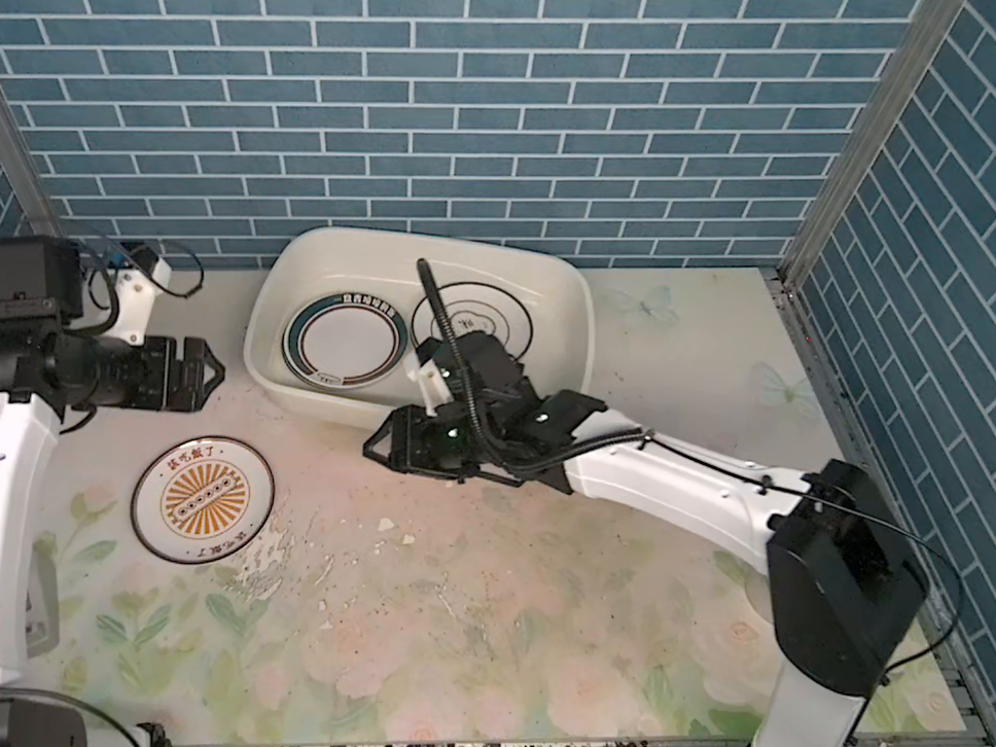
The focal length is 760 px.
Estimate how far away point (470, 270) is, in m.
1.169
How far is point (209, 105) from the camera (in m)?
1.034
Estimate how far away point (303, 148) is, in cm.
109.0
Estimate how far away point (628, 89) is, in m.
1.016
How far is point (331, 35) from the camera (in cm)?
95.7
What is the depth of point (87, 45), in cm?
96.9
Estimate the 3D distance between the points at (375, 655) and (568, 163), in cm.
72.1
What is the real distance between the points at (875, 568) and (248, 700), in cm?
62.7
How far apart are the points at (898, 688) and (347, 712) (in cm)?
60.7
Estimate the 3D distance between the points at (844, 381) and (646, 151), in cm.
46.7
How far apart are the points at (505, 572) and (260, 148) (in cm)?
67.0
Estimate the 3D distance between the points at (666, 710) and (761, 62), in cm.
80.4
